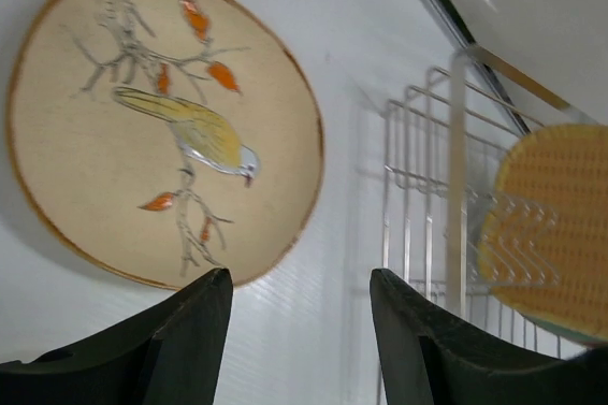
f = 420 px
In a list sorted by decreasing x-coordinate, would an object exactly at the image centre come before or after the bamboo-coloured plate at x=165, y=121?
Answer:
before
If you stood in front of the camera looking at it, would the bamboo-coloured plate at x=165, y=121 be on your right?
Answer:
yes
